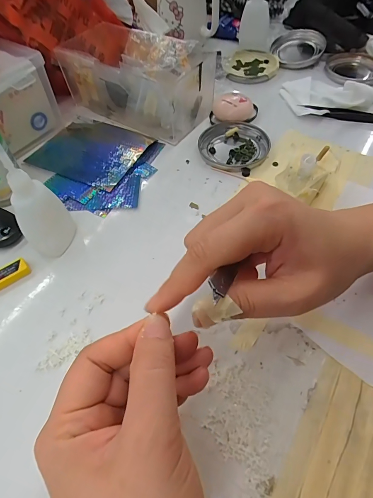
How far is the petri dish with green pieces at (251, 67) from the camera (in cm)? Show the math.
Edge pixels: (222, 65), (279, 65)
Actual span: about 8.4 cm
Span in the image = 279 - 222 = 57 px
Focal length: about 310 px
Depth = focal length * actual span / span in the image = 310 * 8.4 / 57 = 45.7 cm
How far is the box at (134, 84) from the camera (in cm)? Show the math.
Edge pixels: (54, 54), (213, 88)
Actual span: about 20.2 cm
Span in the image = sqrt((213 - 54)^2 + (88 - 54)^2) = 163 px
Depth = focal length * actual span / span in the image = 310 * 20.2 / 163 = 38.4 cm
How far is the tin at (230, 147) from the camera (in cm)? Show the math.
Edge pixels: (197, 146), (271, 146)
Actual span: about 8.4 cm
Span in the image = 271 - 197 = 74 px
Depth = focal length * actual span / span in the image = 310 * 8.4 / 74 = 35.2 cm
